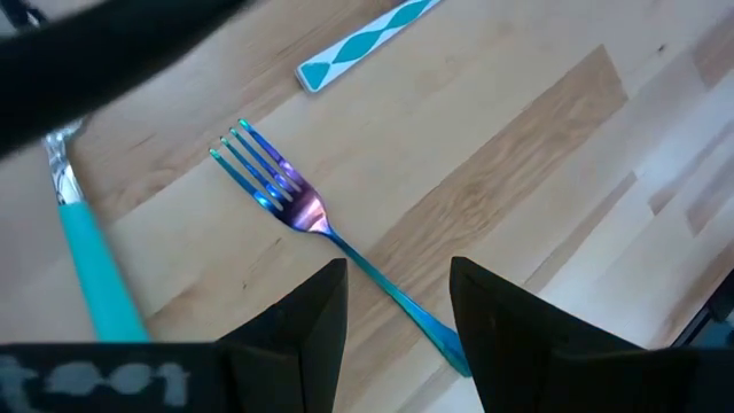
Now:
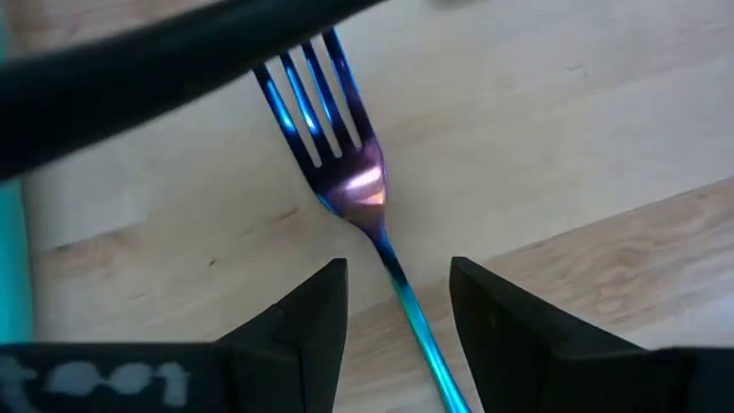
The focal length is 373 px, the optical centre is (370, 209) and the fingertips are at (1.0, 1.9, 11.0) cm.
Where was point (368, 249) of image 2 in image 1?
[327, 243]
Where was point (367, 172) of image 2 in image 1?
[311, 201]
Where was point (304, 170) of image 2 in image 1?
[275, 214]
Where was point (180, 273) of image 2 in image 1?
[229, 299]
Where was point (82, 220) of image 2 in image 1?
[163, 292]
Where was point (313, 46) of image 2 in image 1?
[246, 139]
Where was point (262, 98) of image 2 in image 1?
[228, 178]
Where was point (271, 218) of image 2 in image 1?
[268, 247]
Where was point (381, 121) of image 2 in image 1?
[306, 171]
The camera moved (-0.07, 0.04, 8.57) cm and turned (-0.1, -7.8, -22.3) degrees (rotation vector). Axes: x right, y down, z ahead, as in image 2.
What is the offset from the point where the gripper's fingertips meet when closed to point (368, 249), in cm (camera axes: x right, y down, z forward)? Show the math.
In image 1: (327, 243)
Lens distortion: small
With the camera's turn undone = (327, 243) rotated by (0.1, 7.8, 22.3) degrees = (367, 233)
Parallax in y = 233 - 249 = -16 px
Pixels from centre = 233 - 209 = 24 px
Depth = (focal length · move down - pixels from centre · move ahead) / parallax = (373 · 0.04 - 24 · 8.57) / (-16) = (14.92 - 205.68) / (-16) = -190.76 / (-16) = 11.9 cm
Right of the camera = (x - centre x) · depth / focal length = (368 - 370) · 11.9 / 373 = -0.1 cm
Down from the camera = (y - centre y) · depth / focal length = (249 - 209) · 11.9 / 373 = 1.3 cm
From the fingertips = (right, down, depth) - fingertips = (-0.1, 1.3, 11.9) - (1.0, 1.9, 11.0) = (-1.1, -0.6, 0.9) cm
If I closed now, would that point be between the fingertips? maybe
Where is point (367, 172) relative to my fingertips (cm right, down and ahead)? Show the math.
In image 1: (311, 201)
Lens distortion: small
With the camera's turn undone = (311, 201) rotated by (0.1, 7.8, 22.3) degrees = (368, 189)
Parallax in y = 189 - 172 = 17 px
Pixels from centre = 189 - 209 = -20 px
Depth = (focal length · move down - pixels from centre · move ahead) / parallax = (373 · 0.04 - (-20) · 8.57) / 17 = (14.92 - (-171.4)) / 17 = 186.32 / 17 = 11.0 cm
Right of the camera = (x - centre x) · depth / focal length = (367 - 370) · 11.0 / 373 = -0.1 cm
Down from the camera = (y - centre y) · depth / focal length = (172 - 209) · 11.0 / 373 = -1.1 cm
From the fingertips = (right, down, depth) - fingertips = (-0.1, -1.1, 11.0) - (1.0, 1.9, 11.0) = (-1.1, -3.0, 0.0) cm
If I closed now, would that point be between the fingertips? no
